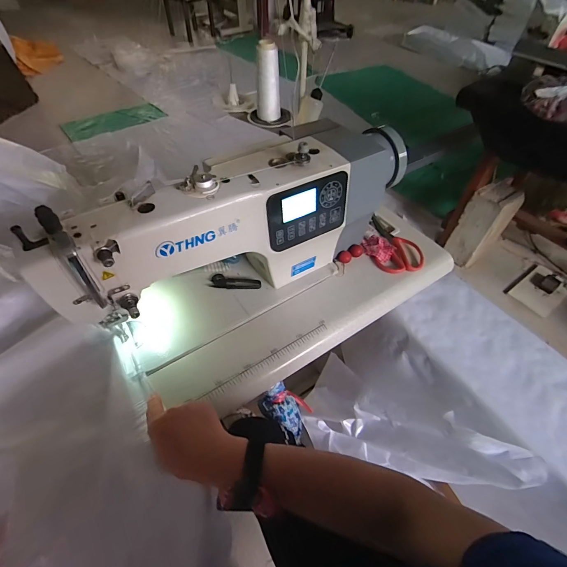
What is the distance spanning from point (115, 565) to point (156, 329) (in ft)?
1.03

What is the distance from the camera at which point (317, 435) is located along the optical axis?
106.8 cm

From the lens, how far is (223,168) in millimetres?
489

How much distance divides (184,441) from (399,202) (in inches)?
80.09

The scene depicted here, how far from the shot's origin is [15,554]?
37.0 centimetres

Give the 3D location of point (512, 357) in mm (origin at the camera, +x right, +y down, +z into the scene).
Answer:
(554, 179, 786)

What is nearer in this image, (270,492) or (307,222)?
(270,492)

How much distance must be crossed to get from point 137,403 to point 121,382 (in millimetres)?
42

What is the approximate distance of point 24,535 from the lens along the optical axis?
378 mm

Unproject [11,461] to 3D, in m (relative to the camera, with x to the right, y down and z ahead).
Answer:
(-0.347, 0.227, 0.415)

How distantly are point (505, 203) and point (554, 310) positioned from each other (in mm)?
559

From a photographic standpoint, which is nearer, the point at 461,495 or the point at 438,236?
the point at 461,495

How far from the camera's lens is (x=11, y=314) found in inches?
22.59

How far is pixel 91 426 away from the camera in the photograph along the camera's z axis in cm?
44.5

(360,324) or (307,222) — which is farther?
(360,324)

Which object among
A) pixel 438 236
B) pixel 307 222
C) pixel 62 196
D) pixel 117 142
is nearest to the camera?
pixel 307 222

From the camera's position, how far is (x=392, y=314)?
87.3 cm

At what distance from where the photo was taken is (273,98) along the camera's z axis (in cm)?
83.7

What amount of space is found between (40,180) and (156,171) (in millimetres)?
487

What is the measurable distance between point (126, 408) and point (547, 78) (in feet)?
5.59

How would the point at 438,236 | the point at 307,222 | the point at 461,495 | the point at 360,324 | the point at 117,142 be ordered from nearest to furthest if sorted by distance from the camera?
the point at 307,222 < the point at 360,324 < the point at 461,495 < the point at 438,236 < the point at 117,142

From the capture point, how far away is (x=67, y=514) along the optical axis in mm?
392

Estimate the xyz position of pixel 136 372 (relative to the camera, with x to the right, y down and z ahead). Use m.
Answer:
(-0.231, 0.140, 0.512)
